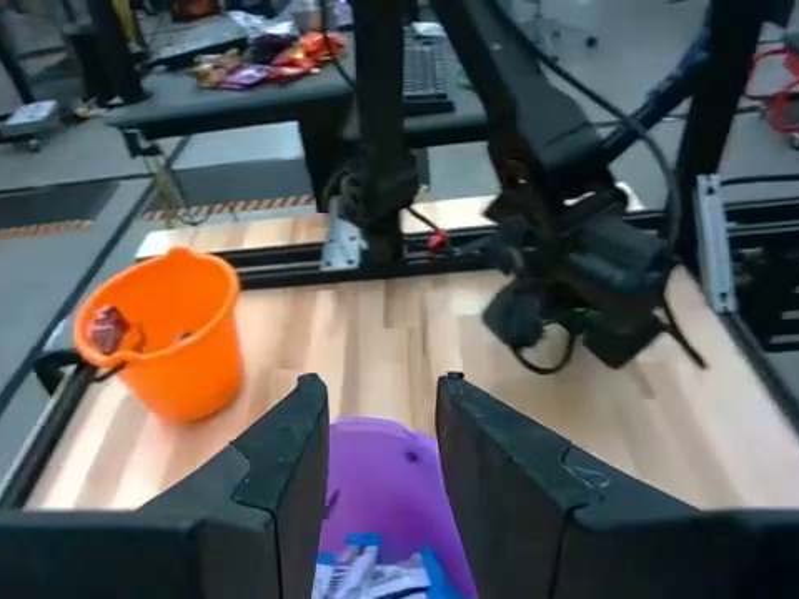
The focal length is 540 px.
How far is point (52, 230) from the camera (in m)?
2.933
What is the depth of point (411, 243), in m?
0.742
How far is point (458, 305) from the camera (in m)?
0.658
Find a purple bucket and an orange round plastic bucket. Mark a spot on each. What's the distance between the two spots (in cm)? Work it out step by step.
Purple bucket: at (387, 498), depth ≈ 42.6 cm
Orange round plastic bucket: at (172, 293), depth ≈ 62.1 cm
Offset in the image plane ≈ 28.2 cm
Depth offset = 62.1 - 42.6 = 19.5 cm
Total distance = √(offset in the image plane² + depth offset²) = √(28.2² + 19.5²) = 34.3 cm
